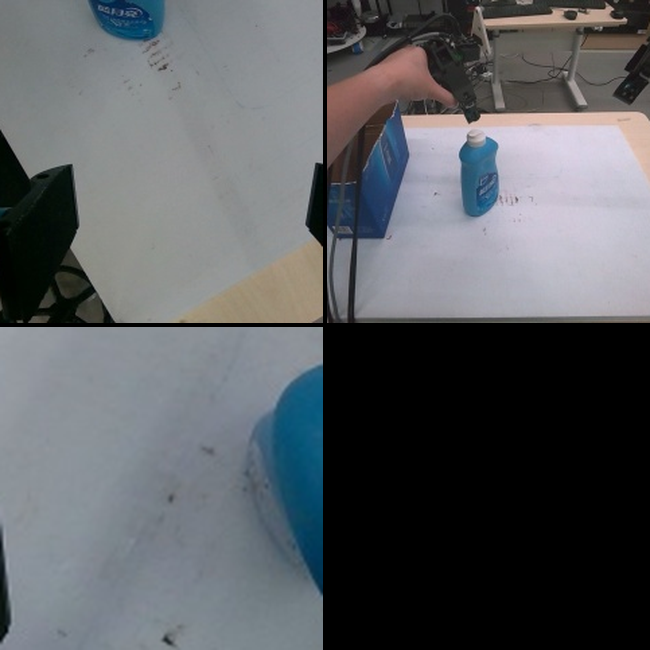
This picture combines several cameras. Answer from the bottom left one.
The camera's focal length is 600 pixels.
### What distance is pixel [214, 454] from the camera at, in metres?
about 0.313 m

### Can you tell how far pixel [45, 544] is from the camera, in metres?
about 0.323 m

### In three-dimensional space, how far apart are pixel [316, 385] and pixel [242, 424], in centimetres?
about 15.2 cm

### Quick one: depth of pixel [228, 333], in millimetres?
about 312 mm

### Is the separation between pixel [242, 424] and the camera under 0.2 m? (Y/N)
N

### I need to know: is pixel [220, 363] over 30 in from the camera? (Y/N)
N

